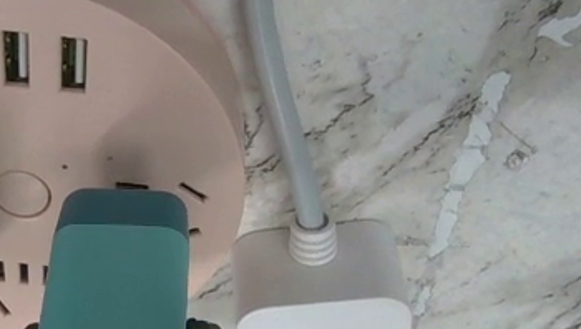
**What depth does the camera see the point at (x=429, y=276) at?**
23.8 cm

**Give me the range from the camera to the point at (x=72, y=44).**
14.7 cm

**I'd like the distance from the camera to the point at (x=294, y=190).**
19.6 cm

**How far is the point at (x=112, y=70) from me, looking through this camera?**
14.8 cm

